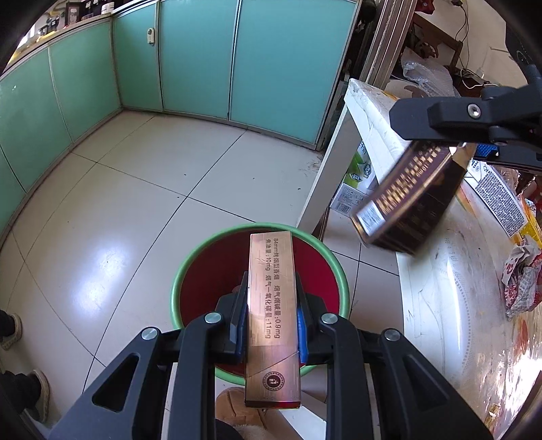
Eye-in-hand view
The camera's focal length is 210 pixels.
**Question:** how far is the spot at pixel x=296, y=184 from the spot at pixel x=378, y=129 in real life
[cm]
**Answer:** roughly 57.6 centimeters

**Question:** Range to the spot at pixel x=296, y=184? [cm]
**Answer:** roughly 76.0 centimeters

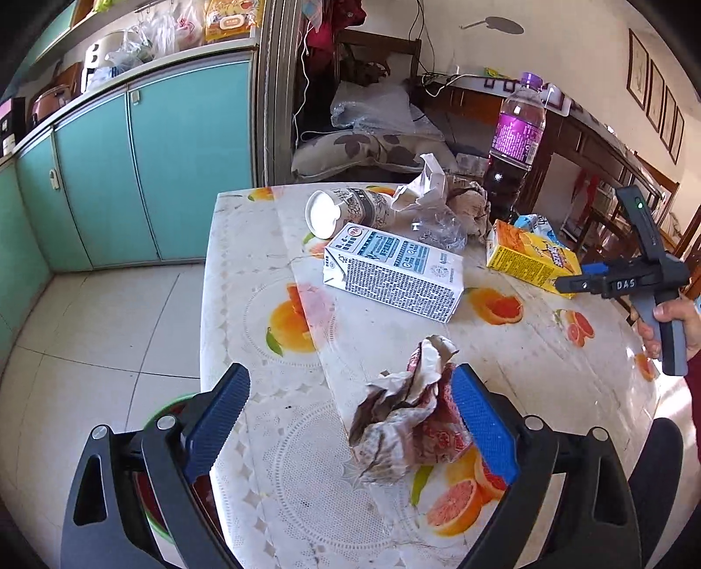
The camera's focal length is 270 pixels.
**Question:** how far is the spot at pixel x=343, y=477 from the spot at pixel x=473, y=427 in real life
[cm]
**Answer:** roughly 7.9 centimeters

**Question:** Range to the spot at pixel x=343, y=477? [cm]
**Answer:** roughly 12.1 centimeters

